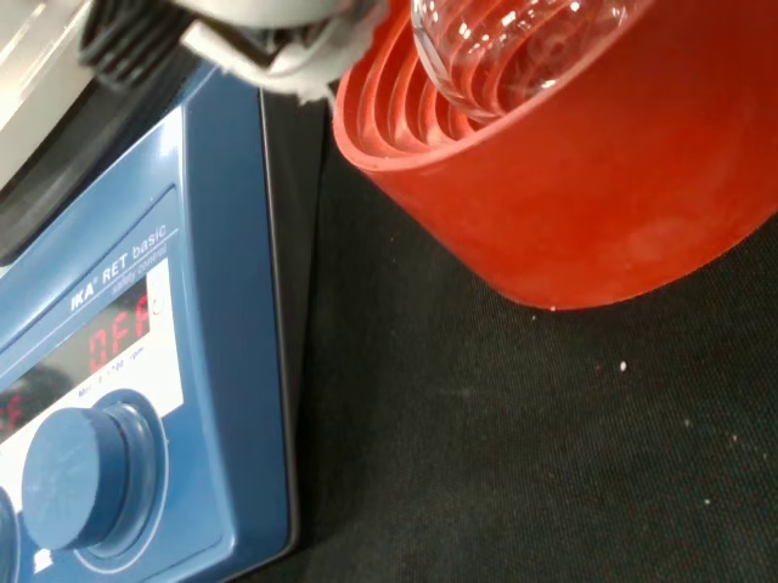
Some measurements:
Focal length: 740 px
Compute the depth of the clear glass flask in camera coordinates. 14.6 centimetres
